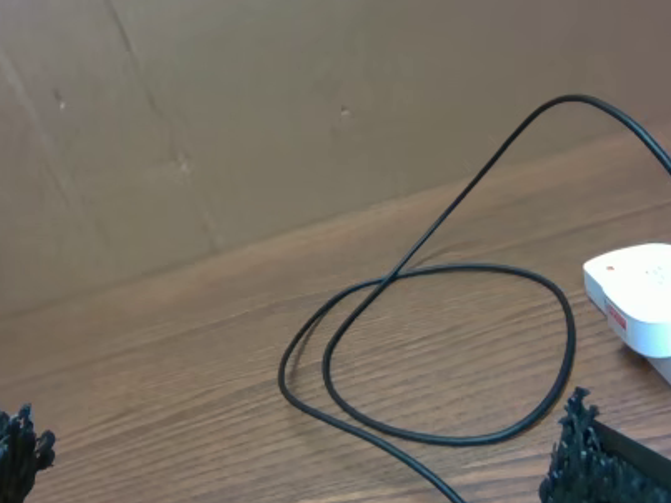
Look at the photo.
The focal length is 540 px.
Depth of the spot at (x=342, y=149) minus depth of the spot at (x=610, y=440)?
A: 222 millimeters
B: 531 millimeters
C: 344 millimeters
B
Check: the spot at (x=198, y=199) nearer than 1000 millimeters to camera?
A: No
B: Yes
B
does the spot at (x=0, y=432) exceed 40 millimeters in distance from the camera
A: No
B: Yes
B
